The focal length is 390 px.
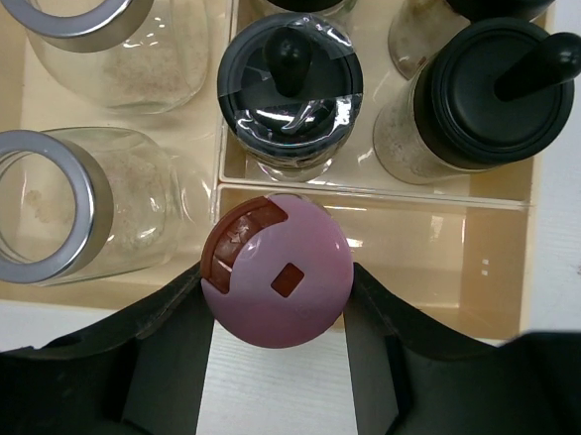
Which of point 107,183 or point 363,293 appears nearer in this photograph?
point 363,293

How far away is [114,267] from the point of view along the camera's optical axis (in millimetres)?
205

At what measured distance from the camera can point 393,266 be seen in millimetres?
268

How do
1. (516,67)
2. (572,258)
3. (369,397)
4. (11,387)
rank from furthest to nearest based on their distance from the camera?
(572,258) > (516,67) > (369,397) > (11,387)

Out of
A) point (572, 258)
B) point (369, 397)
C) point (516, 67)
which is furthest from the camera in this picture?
point (572, 258)

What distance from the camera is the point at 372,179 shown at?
10.59 inches

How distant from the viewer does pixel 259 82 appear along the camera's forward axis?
0.524 feet

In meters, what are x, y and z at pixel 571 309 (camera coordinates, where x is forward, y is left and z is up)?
(0.267, -0.199, -0.065)

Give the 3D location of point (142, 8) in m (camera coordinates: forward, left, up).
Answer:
(0.177, 0.067, 0.095)

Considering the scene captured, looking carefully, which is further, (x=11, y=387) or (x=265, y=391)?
(x=265, y=391)

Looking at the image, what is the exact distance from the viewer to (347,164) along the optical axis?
0.27m

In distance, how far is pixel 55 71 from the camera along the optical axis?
20.6 centimetres

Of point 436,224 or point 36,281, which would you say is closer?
point 36,281

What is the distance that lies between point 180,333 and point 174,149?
0.20 metres

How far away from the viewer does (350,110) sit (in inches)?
6.30

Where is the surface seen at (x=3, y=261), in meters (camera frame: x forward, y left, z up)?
(0.174, 0.129, -0.020)

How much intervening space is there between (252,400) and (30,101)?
267mm

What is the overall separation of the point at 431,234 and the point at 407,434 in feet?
0.72

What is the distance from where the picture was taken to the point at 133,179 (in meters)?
0.21

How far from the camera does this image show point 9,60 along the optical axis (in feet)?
0.87

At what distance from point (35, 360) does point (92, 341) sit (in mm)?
29

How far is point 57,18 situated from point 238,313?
154 mm

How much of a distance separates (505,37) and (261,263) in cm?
13.7
